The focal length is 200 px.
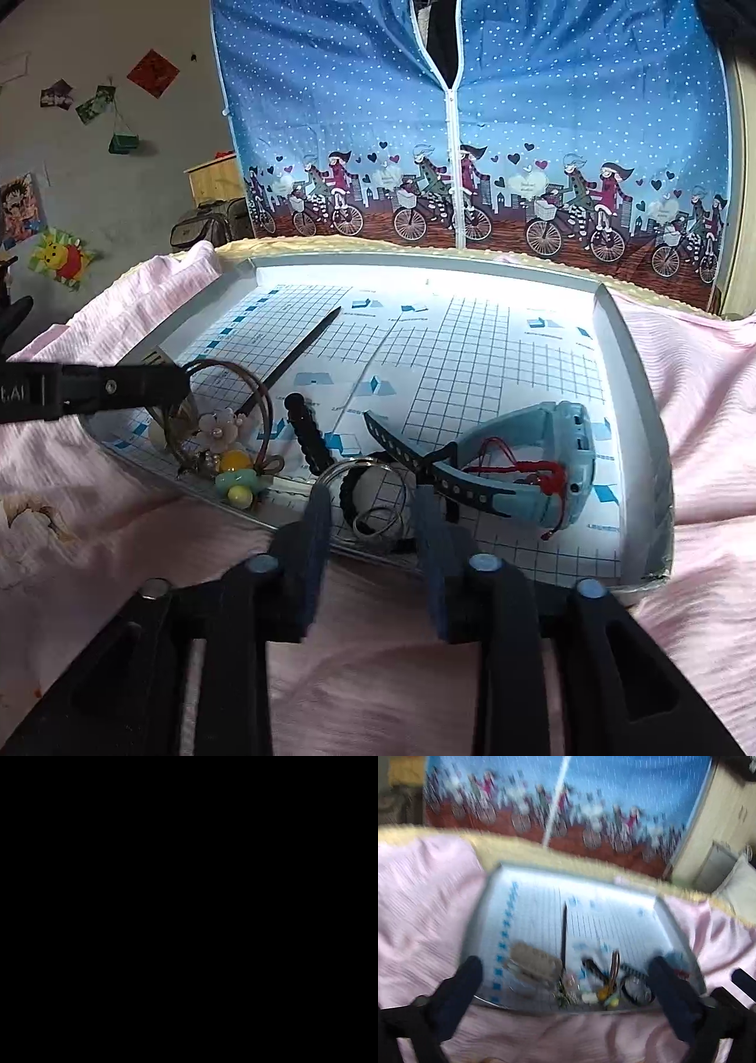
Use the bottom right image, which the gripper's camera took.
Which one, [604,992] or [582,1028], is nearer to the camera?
[582,1028]

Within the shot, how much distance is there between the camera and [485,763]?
2.382 ft

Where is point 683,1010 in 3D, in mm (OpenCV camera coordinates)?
(48, 43, 67)

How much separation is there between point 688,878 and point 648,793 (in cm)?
69.9

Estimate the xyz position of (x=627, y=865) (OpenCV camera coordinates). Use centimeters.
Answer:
(34.1, -24.9, 109.8)

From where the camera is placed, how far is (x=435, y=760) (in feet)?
2.22

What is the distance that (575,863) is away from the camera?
50.0 centimetres

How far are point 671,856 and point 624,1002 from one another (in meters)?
1.15

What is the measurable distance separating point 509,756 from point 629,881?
0.80 metres

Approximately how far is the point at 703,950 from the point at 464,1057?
0.43 m

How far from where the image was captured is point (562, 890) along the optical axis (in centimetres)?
38.0

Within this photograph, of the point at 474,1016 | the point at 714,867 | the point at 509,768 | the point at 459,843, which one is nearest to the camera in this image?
the point at 474,1016

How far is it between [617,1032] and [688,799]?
45.72 inches

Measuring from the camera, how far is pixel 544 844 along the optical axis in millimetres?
1022

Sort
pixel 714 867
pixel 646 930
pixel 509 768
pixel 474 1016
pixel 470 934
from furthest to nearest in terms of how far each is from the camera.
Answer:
1. pixel 714 867
2. pixel 509 768
3. pixel 646 930
4. pixel 470 934
5. pixel 474 1016

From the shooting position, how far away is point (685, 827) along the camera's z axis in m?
1.00

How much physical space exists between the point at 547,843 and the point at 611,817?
13.88 inches

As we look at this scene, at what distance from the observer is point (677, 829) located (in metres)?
0.99

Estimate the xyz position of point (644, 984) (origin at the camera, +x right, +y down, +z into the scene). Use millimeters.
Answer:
(115, 112, 272)

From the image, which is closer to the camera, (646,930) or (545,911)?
(545,911)

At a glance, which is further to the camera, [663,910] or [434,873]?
[663,910]

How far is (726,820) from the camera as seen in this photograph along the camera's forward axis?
0.93m

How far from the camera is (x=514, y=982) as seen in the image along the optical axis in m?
0.23
